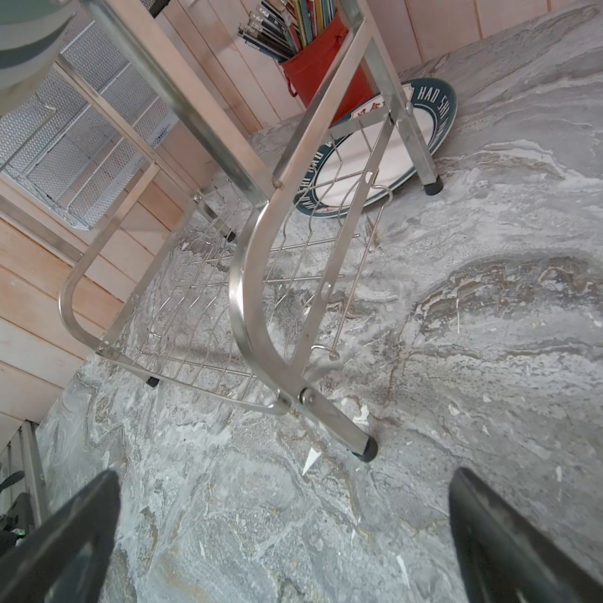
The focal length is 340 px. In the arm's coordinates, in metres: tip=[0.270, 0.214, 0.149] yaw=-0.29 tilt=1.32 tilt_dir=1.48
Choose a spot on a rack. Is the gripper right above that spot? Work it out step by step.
Rack: pixel (246, 292)
Going straight down, the gripper lands at: (437, 563)
Offset right in the picture ≈ -0.014 m
Offset up in the picture ≈ 0.078 m
Picture right, in the arm's axes = (cos(yaw), sin(yaw)) = (cos(-0.29), sin(-0.29)) = (0.958, -0.286)
Picture up, in the arm's axes = (-sin(yaw), cos(yaw)) = (0.286, 0.958)
Move = offset right × picture right + offset up × picture up = -0.014 × (0.958, -0.286) + 0.078 × (0.286, 0.958) = (0.009, 0.079) m
Goal = tip + move = (0.270, 0.214) + (0.009, 0.079) = (0.279, 0.293) m
Length of the move = √(0.009² + 0.079²) = 0.080 m
Lined up (within 0.02 m)? 0.080 ≥ 0.02, so no
